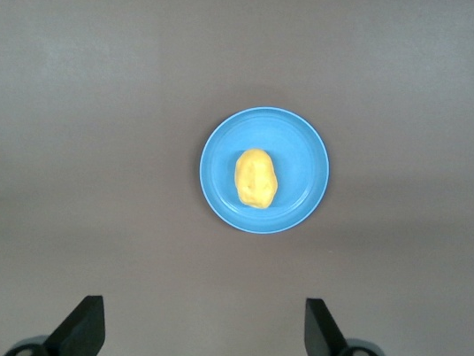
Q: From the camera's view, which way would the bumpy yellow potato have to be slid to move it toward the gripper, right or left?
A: left
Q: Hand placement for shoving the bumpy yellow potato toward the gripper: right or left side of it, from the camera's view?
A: right
